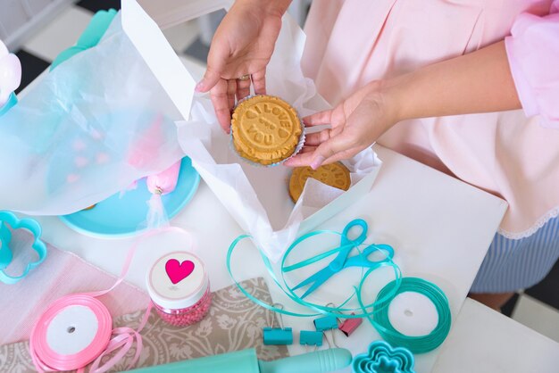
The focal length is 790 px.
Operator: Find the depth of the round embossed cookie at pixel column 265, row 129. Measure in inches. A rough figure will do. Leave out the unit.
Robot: 32
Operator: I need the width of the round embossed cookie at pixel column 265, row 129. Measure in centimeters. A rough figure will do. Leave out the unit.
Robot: 7
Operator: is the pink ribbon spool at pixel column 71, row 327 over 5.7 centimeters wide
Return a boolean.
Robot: True
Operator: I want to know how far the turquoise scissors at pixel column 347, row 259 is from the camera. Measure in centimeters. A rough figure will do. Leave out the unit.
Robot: 79
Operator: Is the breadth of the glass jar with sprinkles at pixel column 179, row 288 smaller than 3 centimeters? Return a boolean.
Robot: False
